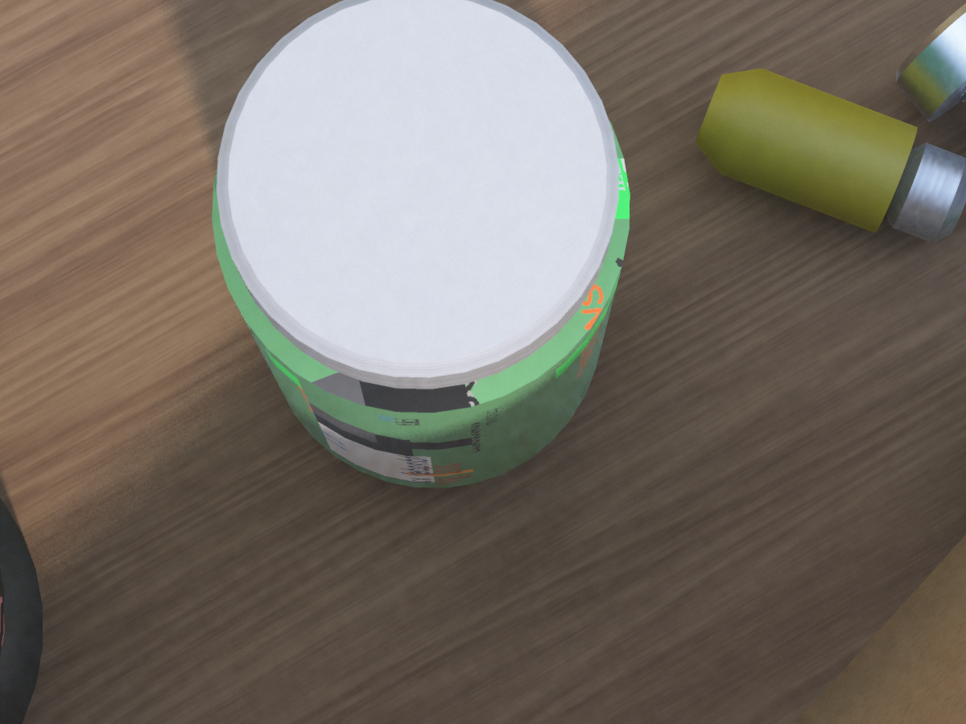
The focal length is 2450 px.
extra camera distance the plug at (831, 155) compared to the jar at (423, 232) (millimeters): 109
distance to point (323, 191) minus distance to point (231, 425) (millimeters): -121
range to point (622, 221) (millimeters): 393
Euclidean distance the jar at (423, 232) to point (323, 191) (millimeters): 17
